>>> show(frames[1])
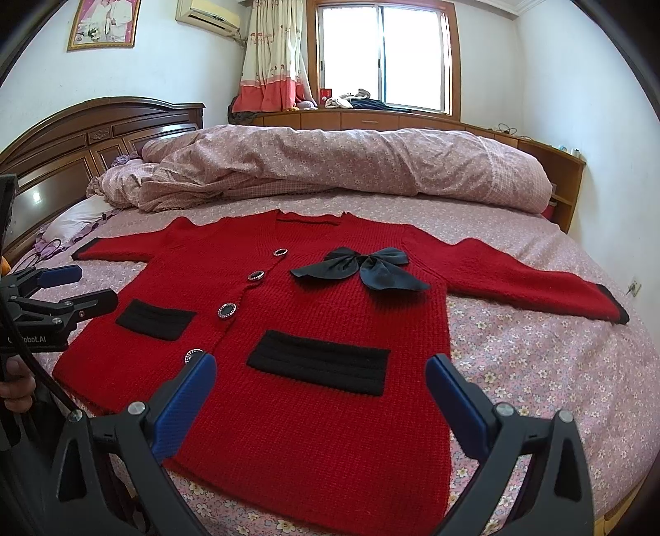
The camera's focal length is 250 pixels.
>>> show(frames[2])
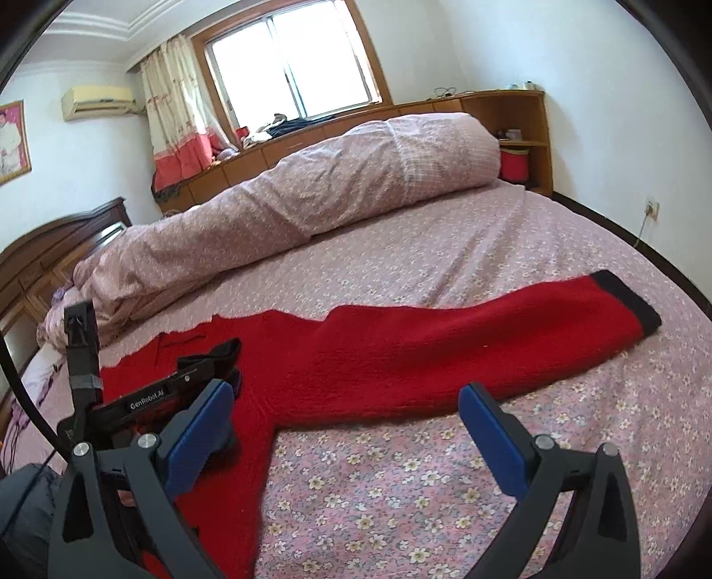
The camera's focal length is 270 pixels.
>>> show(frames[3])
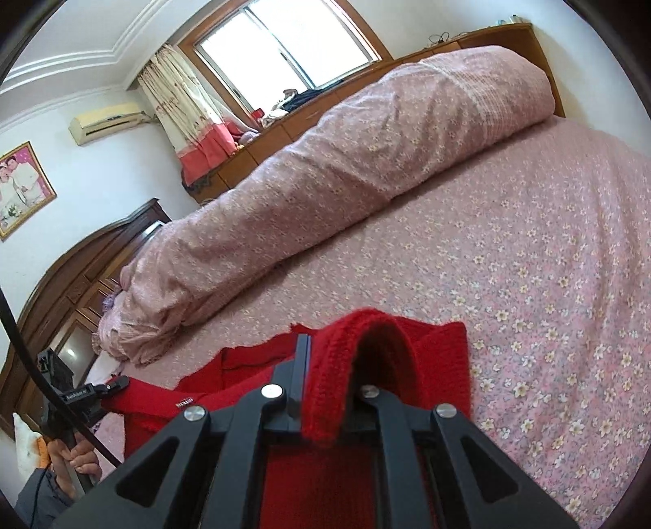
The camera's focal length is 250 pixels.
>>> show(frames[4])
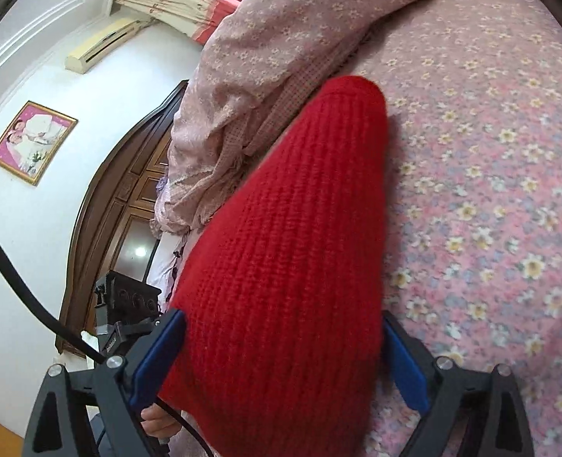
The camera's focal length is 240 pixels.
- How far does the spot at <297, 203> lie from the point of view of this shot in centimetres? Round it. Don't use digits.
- Ten centimetres.
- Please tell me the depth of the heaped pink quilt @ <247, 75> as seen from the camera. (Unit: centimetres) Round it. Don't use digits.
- Twenty-six centimetres.
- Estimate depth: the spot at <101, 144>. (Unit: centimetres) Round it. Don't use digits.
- One hundred nineteen centimetres.
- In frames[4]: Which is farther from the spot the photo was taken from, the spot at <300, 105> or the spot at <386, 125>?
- The spot at <300, 105>.
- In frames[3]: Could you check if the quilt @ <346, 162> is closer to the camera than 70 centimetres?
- Yes.
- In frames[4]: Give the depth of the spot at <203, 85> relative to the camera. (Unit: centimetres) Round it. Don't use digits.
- Thirty-one centimetres.
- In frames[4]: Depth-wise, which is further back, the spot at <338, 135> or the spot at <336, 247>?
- The spot at <338, 135>.
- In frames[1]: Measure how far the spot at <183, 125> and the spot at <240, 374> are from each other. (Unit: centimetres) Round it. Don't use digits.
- Two hundred eleven centimetres.
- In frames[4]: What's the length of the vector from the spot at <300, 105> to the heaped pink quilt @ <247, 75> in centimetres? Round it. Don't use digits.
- Nine centimetres.
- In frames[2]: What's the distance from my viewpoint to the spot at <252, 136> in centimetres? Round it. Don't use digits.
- One hundred ninety-two centimetres.
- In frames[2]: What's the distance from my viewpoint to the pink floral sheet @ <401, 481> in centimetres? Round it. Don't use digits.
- Fifteen centimetres.
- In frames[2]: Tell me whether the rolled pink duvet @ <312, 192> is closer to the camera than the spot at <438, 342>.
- No.
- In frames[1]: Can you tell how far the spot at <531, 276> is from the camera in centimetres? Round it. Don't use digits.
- Twenty-seven centimetres.
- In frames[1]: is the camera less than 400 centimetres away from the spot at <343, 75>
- Yes.
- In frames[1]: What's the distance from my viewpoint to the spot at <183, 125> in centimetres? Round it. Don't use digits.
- One hundred fifty-one centimetres.
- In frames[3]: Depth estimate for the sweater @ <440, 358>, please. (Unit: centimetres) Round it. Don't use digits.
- Fifteen centimetres.
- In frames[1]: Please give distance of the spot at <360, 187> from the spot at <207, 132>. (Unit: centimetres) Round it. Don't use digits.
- Sixty-seven centimetres.
